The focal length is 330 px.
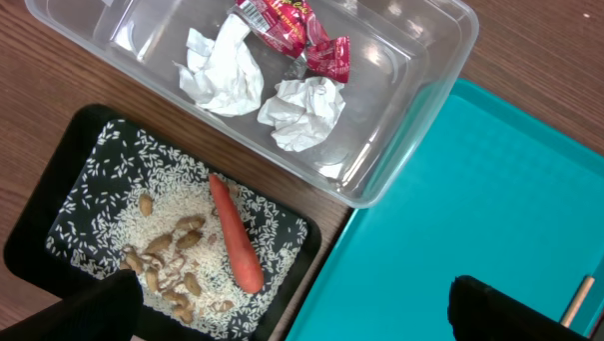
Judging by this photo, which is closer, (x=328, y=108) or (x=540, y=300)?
(x=328, y=108)

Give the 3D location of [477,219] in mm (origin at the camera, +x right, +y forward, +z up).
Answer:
(200, 370, -56)

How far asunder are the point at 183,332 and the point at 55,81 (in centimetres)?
30.2

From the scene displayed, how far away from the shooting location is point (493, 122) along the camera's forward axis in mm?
367

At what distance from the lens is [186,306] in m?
0.348

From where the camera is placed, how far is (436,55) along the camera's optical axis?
0.317 meters

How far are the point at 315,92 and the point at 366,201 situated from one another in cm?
11.2

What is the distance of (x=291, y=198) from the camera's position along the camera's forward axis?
14.10 inches

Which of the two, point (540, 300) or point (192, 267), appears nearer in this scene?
point (192, 267)

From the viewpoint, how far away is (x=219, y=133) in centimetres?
35.0

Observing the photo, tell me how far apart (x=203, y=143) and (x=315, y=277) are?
0.193 m

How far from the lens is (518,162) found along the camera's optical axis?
37.1 centimetres

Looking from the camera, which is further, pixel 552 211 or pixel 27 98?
pixel 552 211

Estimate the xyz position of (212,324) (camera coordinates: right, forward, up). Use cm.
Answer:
(-9.9, 35.3, -17.0)

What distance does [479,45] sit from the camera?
365mm

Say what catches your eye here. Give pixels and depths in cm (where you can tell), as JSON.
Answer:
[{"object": "shiny red wrapper", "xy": [296, 16], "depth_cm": 32.2}, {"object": "clear tub", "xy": [414, 111]}, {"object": "black tray", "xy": [45, 232], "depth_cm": 33.8}, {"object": "orange carrot", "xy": [235, 237], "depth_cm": 32.8}]

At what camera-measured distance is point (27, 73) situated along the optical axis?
336 millimetres

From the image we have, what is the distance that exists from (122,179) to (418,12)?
13.22 inches
